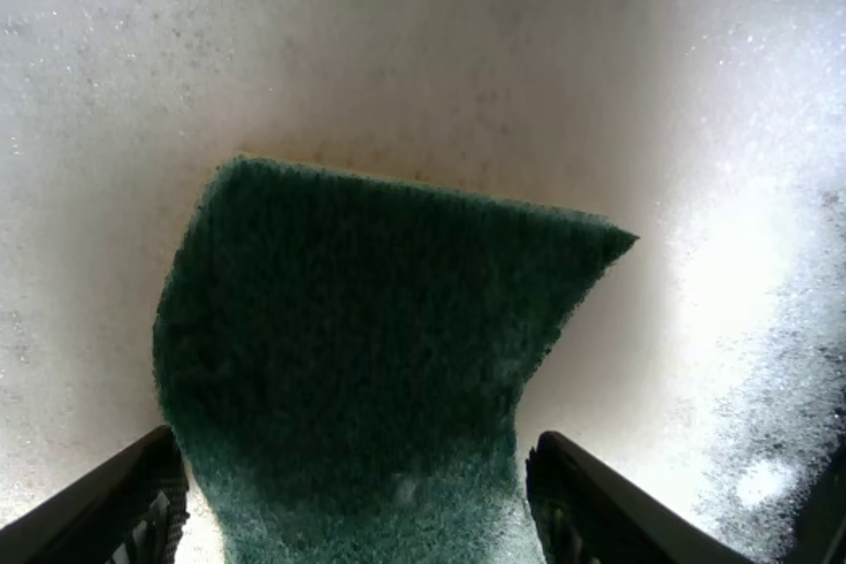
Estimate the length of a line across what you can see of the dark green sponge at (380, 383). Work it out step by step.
Real size ≈ 6.0 cm
Edge pixels: (154, 344), (515, 407)
Size in the image = √((515 − 154)² + (407 − 344)²) = 366 px
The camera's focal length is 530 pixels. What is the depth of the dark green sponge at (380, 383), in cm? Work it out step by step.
Distance from the camera = focal length × real size / size in the image = 530 × 6.0 / 366 = 8.7 cm
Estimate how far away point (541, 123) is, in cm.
8.8
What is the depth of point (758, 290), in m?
0.094
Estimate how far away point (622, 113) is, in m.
0.088
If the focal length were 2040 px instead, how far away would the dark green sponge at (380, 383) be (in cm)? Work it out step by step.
Distance from the camera = focal length × real size / size in the image = 2040 × 6.0 / 366 = 33.4 cm
